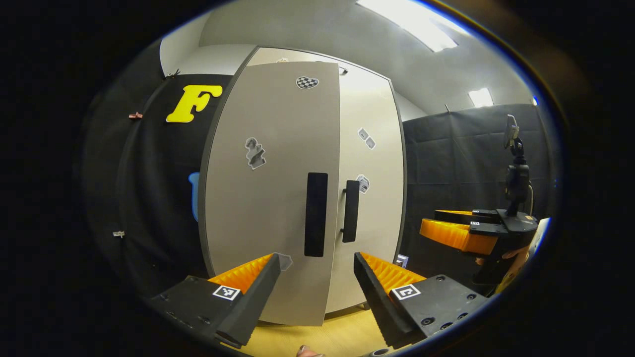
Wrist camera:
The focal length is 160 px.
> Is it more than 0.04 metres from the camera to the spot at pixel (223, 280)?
Yes.
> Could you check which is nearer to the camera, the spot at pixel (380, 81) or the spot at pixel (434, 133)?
The spot at pixel (380, 81).
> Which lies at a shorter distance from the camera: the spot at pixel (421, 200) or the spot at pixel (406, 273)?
The spot at pixel (406, 273).
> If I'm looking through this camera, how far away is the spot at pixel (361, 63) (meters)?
1.241 metres.
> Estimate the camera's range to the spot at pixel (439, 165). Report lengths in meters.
0.863 metres.
